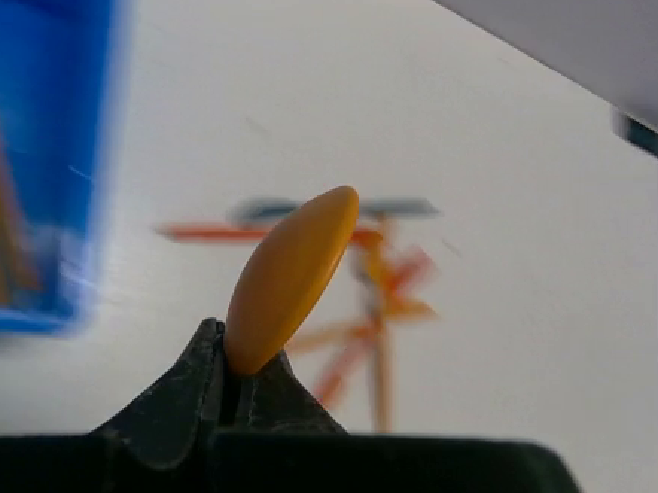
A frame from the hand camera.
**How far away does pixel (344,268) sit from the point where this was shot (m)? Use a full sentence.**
Pixel (344,268) has a depth from the camera of 0.444 metres.

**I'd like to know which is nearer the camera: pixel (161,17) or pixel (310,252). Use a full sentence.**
Out of pixel (161,17) and pixel (310,252), closest to the camera is pixel (310,252).

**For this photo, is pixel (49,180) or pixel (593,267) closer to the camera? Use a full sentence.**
Looking at pixel (49,180) and pixel (593,267), the camera sits closer to pixel (49,180).

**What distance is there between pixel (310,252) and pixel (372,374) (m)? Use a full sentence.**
Measured in 3D, the distance from pixel (310,252) to pixel (372,374) is 0.352 metres.

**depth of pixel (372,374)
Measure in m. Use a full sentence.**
By my estimate, pixel (372,374) is 0.452 metres from the camera.

